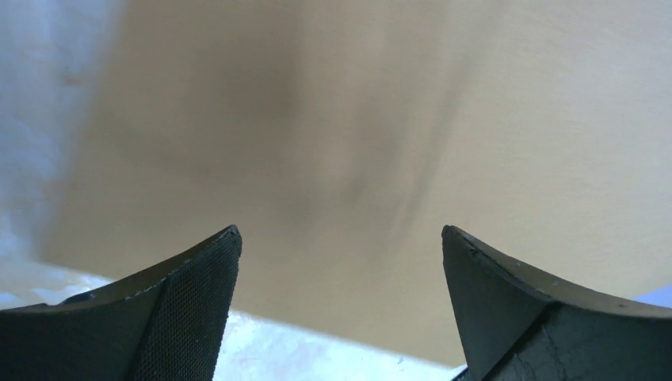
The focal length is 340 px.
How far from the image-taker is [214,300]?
116mm

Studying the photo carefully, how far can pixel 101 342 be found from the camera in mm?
61

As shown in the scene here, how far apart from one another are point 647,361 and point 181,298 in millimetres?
99

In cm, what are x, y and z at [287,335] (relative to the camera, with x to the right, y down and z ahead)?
(-5.2, 13.8, 32.7)

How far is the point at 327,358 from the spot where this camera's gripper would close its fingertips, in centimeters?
26.3

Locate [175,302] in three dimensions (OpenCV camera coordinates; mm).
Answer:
(-43, 29, 89)

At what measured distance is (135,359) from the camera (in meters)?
0.071

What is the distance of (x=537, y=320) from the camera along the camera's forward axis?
78mm

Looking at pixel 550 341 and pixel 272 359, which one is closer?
pixel 550 341

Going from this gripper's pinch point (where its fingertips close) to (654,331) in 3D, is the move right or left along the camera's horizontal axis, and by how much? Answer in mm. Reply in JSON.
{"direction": "right", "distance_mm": 46}

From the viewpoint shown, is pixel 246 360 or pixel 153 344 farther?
pixel 246 360

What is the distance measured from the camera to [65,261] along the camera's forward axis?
20.6 centimetres

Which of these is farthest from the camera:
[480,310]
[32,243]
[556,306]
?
[32,243]

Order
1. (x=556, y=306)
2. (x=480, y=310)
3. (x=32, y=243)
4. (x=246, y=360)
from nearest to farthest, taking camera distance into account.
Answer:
(x=556, y=306) → (x=480, y=310) → (x=32, y=243) → (x=246, y=360)

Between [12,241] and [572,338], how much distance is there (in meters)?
0.267

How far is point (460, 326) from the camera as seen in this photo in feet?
0.412

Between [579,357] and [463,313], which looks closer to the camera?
[579,357]

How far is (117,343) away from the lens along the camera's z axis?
65mm

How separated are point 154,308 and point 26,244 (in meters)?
0.185

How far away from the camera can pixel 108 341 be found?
0.063 m

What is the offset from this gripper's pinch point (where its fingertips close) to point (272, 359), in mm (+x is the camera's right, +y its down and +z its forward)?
(-64, 137, 166)

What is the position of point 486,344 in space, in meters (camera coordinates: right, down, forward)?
(0.045, 0.047, 0.104)

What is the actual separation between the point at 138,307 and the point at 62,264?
0.613ft

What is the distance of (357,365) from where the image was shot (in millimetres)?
388

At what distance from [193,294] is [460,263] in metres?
0.091

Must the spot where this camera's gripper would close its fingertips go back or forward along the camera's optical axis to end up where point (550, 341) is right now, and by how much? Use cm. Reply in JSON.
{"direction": "back", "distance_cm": 7.6}
